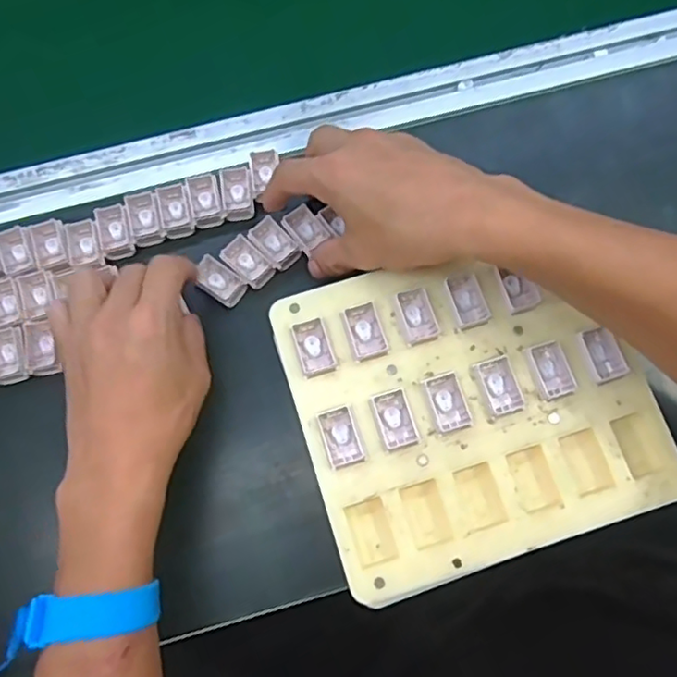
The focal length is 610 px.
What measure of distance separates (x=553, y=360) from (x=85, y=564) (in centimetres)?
27.8

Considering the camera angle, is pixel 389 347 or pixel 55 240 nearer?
pixel 389 347

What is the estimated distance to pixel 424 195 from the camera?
0.314m

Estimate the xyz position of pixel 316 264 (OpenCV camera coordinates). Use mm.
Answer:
(-14, -49, 396)

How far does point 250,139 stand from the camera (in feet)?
1.473

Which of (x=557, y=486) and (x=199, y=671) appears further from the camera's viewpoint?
(x=199, y=671)

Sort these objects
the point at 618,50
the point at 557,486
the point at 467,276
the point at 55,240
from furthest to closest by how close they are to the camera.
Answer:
1. the point at 618,50
2. the point at 55,240
3. the point at 467,276
4. the point at 557,486

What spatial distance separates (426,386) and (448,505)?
68mm

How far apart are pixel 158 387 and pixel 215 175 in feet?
0.587

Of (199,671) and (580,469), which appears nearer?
(580,469)

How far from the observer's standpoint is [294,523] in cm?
38.2

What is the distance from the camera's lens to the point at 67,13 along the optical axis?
0.517m

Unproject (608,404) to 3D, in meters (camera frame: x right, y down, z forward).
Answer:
(0.156, 0.038, 0.349)

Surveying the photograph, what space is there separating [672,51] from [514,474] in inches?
14.00

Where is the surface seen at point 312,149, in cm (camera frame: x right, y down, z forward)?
(-1.7, -12.1, 38.9)

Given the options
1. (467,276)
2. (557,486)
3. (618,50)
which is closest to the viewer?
(557,486)

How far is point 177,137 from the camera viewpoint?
450 millimetres

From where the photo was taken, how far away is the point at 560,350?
1.160 ft

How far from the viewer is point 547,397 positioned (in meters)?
0.349

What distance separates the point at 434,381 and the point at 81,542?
0.207 m

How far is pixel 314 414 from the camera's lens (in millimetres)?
345

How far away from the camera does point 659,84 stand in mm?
455

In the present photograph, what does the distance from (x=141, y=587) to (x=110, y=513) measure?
4.1 cm
